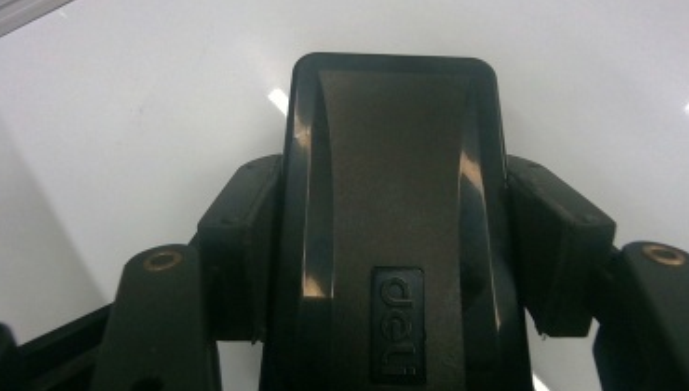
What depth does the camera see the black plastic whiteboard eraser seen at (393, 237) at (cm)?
~7.9 cm
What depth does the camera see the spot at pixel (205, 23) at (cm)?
~14.6 cm
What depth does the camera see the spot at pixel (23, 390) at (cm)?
~5.9 cm
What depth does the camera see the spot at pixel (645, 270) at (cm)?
~6.3 cm
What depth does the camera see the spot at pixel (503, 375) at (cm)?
~7.1 cm
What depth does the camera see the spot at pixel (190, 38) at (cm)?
~14.4 cm
